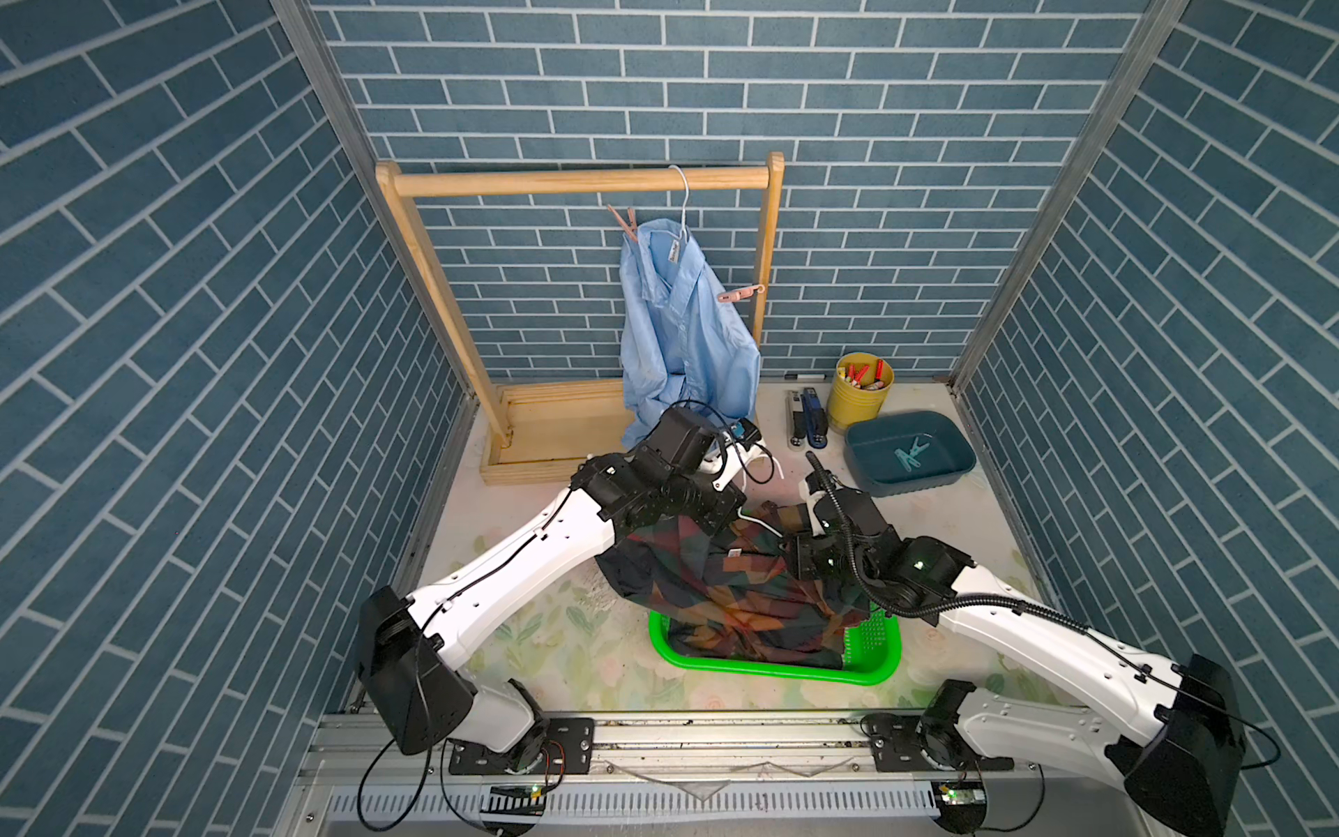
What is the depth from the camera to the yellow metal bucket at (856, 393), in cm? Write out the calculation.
True size ≈ 18.2 cm
Edges: (839, 433), (873, 353)
Size in pixels = sqrt((873 - 839)^2 + (433 - 353)^2) = 87 px
Focal length ≈ 510 px
Distance from the camera = focal length * true size / size in pixels = 510 * 18.2 / 87 = 106.7 cm
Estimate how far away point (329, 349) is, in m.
0.796
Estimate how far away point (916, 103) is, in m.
0.811
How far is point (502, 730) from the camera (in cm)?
60.0
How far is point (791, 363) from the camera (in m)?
1.238
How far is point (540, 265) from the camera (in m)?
1.032
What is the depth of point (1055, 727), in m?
0.536
